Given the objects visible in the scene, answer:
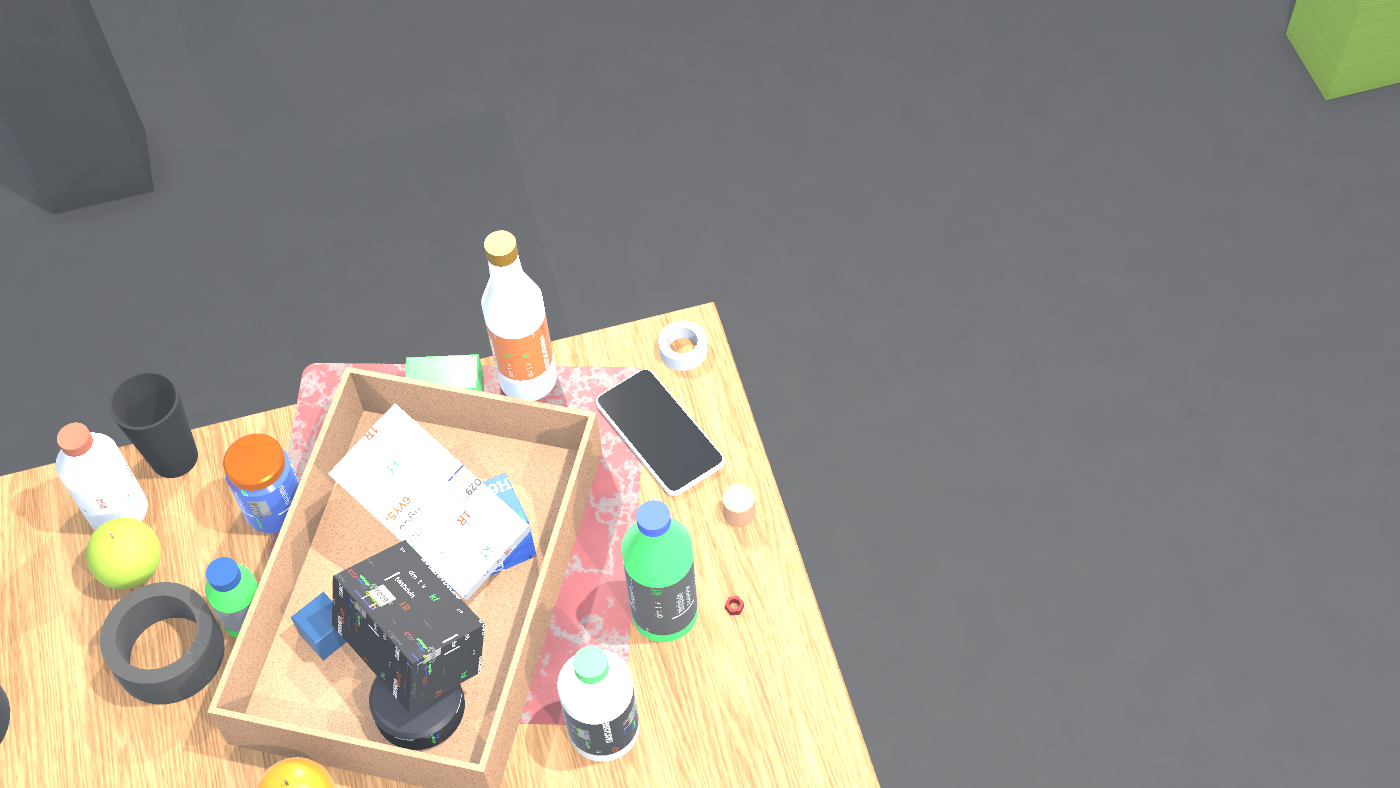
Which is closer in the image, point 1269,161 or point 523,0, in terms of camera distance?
point 1269,161

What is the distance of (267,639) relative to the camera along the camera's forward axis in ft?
5.878

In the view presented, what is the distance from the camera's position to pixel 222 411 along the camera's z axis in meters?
2.854

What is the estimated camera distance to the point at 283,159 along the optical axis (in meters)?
3.117

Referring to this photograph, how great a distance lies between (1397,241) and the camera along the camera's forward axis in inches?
115.92

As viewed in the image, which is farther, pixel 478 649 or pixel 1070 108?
pixel 1070 108

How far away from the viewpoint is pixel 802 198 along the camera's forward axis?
3033 millimetres

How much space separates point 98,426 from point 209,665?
117.8 centimetres

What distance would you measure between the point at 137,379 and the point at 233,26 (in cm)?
158.2

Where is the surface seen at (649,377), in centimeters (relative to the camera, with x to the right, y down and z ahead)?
(-5.2, -1.7, 194.9)

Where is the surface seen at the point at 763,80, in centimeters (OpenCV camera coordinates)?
(10.7, -52.7, 317.2)

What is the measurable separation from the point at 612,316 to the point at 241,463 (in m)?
1.173

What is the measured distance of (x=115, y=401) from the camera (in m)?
1.842

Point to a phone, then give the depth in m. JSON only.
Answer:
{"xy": [660, 432], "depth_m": 1.912}

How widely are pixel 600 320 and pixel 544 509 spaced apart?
1068 millimetres

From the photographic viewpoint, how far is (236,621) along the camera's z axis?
1781mm

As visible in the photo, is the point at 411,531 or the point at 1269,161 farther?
the point at 1269,161

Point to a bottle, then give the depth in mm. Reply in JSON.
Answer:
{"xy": [660, 574], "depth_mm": 1681}

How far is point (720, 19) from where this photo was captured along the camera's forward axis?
3.250m
